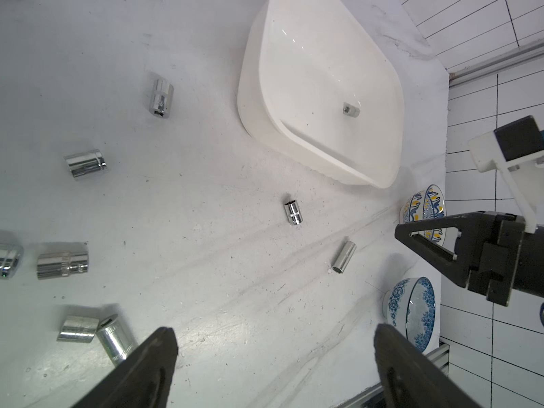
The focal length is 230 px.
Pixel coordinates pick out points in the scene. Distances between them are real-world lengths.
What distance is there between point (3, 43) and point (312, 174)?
0.298 meters

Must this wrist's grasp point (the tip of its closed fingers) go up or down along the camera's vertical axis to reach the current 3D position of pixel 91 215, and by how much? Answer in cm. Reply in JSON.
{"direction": "up", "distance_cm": 4.2}

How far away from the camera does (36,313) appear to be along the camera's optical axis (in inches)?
5.89

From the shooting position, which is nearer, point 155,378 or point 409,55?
point 155,378

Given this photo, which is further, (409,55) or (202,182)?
(409,55)

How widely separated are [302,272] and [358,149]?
21.0 cm

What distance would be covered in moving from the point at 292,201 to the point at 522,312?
64.2 centimetres

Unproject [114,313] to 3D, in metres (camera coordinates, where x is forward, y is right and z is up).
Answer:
(0.177, -0.125, -0.081)

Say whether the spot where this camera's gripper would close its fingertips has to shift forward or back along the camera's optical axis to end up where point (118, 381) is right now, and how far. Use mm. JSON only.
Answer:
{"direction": "back", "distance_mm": 33}

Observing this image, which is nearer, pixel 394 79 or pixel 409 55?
pixel 394 79

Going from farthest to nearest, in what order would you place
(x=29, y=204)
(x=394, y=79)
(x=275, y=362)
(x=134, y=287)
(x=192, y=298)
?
(x=394, y=79) > (x=275, y=362) > (x=192, y=298) > (x=134, y=287) > (x=29, y=204)

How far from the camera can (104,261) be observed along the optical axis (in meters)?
0.173

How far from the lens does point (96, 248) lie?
0.557 feet

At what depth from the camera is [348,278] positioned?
37.7 cm

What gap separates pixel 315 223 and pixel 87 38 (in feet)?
0.962

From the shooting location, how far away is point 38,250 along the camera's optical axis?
15.0 cm

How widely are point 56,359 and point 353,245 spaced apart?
13.80 inches

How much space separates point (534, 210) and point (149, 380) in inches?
11.64

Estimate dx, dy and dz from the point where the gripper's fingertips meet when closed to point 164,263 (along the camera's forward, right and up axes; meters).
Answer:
(0.105, -0.093, 0.001)

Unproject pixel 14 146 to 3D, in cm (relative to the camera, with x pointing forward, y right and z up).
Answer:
(14.3, -16.7, 3.5)

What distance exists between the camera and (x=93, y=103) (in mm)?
168

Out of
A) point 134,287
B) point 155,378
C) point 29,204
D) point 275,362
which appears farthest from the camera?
point 275,362

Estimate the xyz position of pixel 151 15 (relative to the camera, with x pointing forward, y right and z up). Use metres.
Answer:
(0.193, -0.104, 0.151)

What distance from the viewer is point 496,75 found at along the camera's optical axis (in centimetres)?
61.9

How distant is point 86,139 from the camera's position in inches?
6.52

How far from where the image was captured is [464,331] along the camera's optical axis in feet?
1.990

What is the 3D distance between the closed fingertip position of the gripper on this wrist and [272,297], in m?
0.192
